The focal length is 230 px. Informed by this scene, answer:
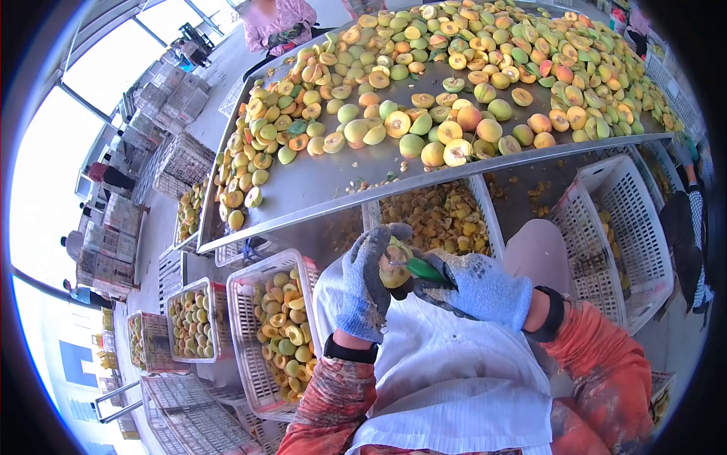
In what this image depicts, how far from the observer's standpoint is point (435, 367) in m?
0.294

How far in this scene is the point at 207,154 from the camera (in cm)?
131.7

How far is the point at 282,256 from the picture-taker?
0.697 m

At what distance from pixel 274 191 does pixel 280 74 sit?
845mm

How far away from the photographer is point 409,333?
1.384 ft

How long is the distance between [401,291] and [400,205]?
20.93 inches

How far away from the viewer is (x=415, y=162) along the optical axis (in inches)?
20.37

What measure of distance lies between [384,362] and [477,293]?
0.880 feet

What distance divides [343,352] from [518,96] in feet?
2.268

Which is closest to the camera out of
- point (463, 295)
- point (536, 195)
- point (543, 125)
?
point (463, 295)

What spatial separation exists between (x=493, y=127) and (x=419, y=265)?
0.379 metres

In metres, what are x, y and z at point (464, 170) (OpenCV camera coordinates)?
(0.193, -0.123, 0.416)

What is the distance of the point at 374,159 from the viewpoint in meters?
0.566

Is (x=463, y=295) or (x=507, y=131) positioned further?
(x=507, y=131)

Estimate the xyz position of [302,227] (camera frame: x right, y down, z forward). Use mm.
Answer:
(-271, -27, 960)

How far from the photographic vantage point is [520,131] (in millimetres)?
428

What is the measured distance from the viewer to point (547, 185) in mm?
775

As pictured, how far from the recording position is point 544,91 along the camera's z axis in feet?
1.501

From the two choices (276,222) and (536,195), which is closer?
(276,222)

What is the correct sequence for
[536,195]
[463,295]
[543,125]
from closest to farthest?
[463,295] → [543,125] → [536,195]

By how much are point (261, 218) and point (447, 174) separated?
52.0 centimetres

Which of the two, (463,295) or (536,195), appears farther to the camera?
(536,195)

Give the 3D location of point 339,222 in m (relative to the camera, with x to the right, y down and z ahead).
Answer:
(-0.116, -0.050, 1.014)
